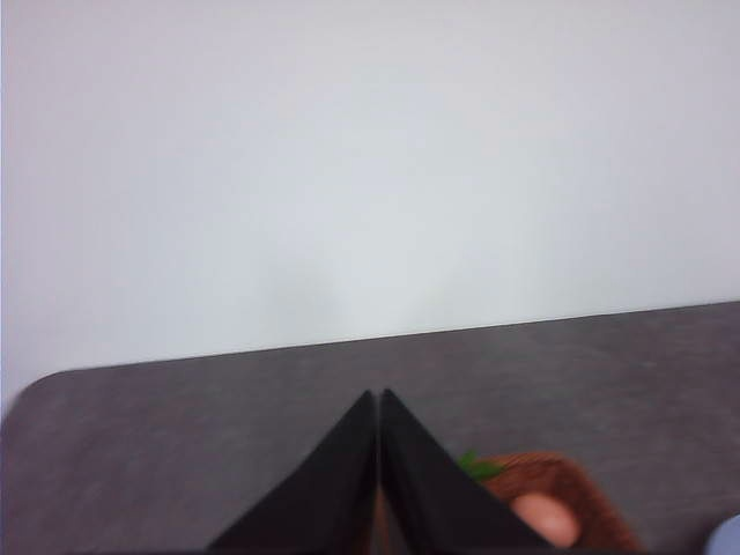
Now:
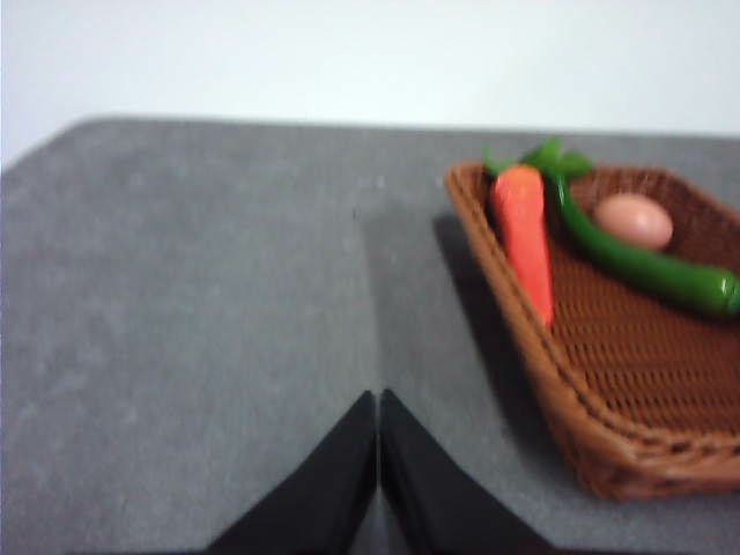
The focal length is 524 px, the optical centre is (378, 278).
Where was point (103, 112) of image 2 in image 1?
[43, 378]
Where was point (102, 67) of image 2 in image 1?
[39, 342]
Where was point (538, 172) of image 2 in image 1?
hidden
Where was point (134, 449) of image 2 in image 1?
out of view
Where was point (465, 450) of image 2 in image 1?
out of view
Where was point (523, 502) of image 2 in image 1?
out of view
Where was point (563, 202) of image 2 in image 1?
hidden
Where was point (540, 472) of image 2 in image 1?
out of view
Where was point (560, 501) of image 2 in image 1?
out of view
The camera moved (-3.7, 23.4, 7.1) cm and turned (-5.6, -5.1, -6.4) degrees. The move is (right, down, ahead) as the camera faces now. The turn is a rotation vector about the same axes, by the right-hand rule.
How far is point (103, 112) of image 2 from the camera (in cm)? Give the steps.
Match in image 1: (43, 378)
Lens distortion: small
Without the rotation = (43, 378) rotated by (5.6, 5.1, 6.4) degrees = (103, 289)
Disparity in y = 289 - 112 = 177 px
Pixels from centre = 289 - 278 = 11 px
Depth = (focal length * move down - pixels from centre * move ahead) / disparity = (524 * 23.4 - 11 * 7.1) / 177 = (12261.6 - 78.1) / 177 = 12183.5 / 177 = 68.8 cm
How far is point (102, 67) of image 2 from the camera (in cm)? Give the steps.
Match in image 1: (39, 342)
Lens distortion: small
Without the rotation = (39, 342) rotated by (5.6, 5.1, 6.4) degrees = (101, 255)
Disparity in y = 255 - 67 = 188 px
Pixels from centre = 255 - 278 = -23 px
Depth = (focal length * move down - pixels from centre * move ahead) / disparity = (524 * 23.4 - (-23) * 7.1) / 188 = (12261.6 - (-163.3)) / 188 = 12424.9 / 188 = 66.1 cm
